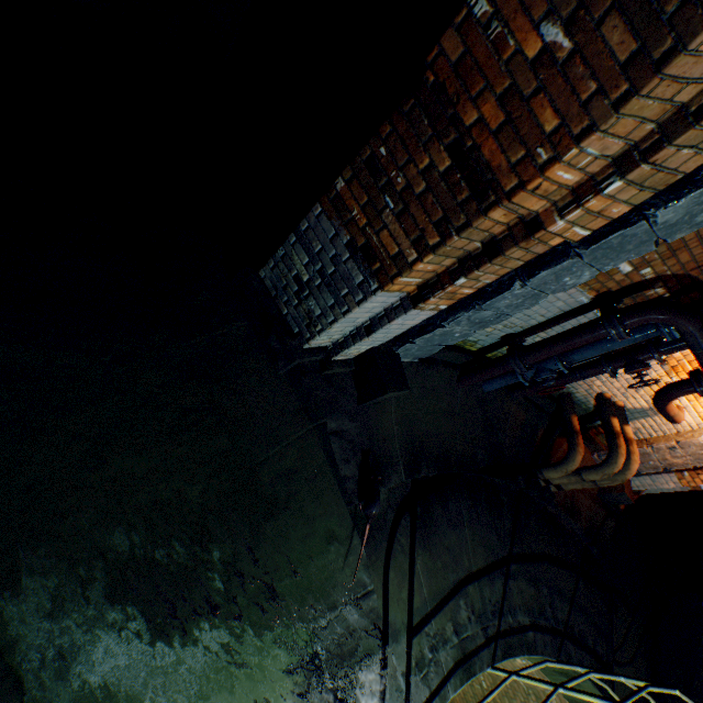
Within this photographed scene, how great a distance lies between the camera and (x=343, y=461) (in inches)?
135

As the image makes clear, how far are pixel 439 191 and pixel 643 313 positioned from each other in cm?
259

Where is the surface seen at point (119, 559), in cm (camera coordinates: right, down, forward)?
(-158, 141, 239)

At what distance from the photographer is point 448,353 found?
173 inches

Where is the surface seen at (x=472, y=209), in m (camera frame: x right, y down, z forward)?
(0.69, -0.81, 2.01)

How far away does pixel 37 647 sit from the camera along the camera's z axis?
203 centimetres

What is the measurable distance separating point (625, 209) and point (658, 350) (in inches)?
120

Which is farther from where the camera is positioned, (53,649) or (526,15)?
(53,649)

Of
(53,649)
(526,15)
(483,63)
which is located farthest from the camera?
(53,649)

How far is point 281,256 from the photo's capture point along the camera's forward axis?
3061 millimetres

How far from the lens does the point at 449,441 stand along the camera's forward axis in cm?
459

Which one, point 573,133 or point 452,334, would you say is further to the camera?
point 452,334

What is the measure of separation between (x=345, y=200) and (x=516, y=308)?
70.7 inches

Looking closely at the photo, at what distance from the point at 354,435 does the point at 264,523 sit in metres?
1.14

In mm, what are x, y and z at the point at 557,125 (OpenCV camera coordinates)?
(934, -1023, 1594)

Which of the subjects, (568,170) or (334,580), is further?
(334,580)

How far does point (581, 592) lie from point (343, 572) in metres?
4.63

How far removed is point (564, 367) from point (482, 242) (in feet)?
9.12

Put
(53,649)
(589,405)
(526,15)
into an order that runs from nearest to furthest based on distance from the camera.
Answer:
(526,15) → (53,649) → (589,405)

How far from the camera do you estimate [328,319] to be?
9.84 ft

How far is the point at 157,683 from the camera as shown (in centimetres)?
228

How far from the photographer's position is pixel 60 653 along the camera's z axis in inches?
81.6

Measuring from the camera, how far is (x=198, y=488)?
2850mm
